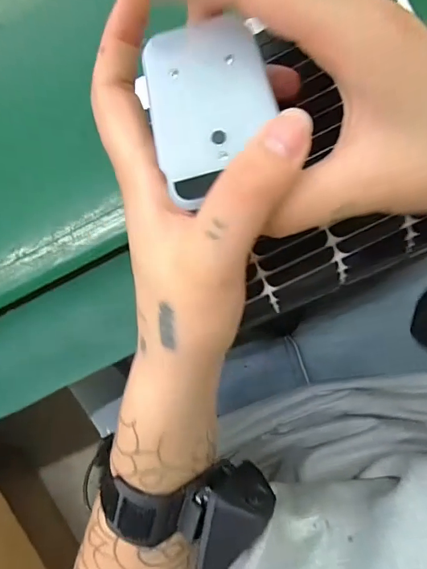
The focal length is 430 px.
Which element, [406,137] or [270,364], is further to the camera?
[270,364]

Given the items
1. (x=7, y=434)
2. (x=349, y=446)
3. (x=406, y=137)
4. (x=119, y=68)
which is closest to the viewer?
(x=406, y=137)

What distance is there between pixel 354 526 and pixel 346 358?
175 millimetres

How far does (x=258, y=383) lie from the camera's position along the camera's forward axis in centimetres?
39.4

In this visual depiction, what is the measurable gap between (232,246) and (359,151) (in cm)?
5.6

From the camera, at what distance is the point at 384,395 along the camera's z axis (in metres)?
0.358

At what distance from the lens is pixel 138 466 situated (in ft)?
0.699

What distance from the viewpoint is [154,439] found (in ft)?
0.667

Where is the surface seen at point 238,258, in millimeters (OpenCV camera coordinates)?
(9, -9, 150)

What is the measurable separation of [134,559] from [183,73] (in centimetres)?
24.6

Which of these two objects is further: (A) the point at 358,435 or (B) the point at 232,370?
(B) the point at 232,370

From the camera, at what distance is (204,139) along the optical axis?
15.5 centimetres

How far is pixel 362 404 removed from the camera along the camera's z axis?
0.359 metres

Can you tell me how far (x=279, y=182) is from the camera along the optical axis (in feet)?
0.464

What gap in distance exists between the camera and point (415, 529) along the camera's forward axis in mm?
224

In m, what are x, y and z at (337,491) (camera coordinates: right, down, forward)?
(0.078, 0.130, 0.272)

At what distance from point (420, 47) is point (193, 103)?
0.252ft

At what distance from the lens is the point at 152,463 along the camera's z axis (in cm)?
21.2

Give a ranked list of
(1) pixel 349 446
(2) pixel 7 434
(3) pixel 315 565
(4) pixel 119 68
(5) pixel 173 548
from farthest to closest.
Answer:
(2) pixel 7 434
(1) pixel 349 446
(5) pixel 173 548
(3) pixel 315 565
(4) pixel 119 68

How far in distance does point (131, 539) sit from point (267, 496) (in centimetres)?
7.7

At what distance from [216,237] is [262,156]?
30mm

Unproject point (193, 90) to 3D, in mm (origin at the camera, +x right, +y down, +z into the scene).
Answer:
(-7, -70, 157)

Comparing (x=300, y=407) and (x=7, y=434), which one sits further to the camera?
(x=7, y=434)
